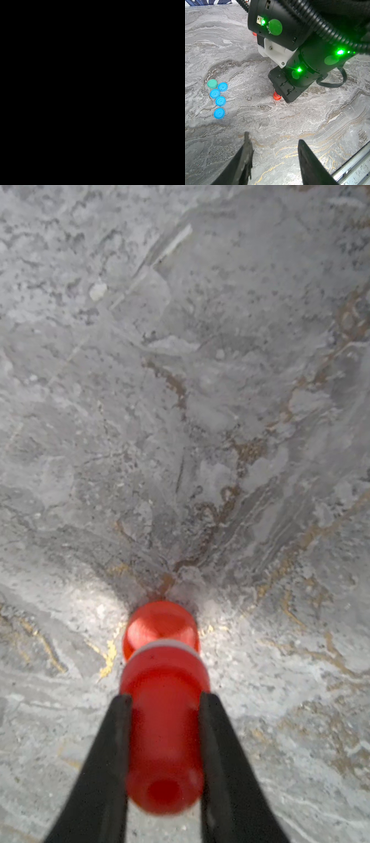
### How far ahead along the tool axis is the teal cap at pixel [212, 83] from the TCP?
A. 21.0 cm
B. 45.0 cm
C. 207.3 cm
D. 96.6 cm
A. 21.0 cm

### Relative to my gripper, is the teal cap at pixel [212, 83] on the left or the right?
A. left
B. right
A. left

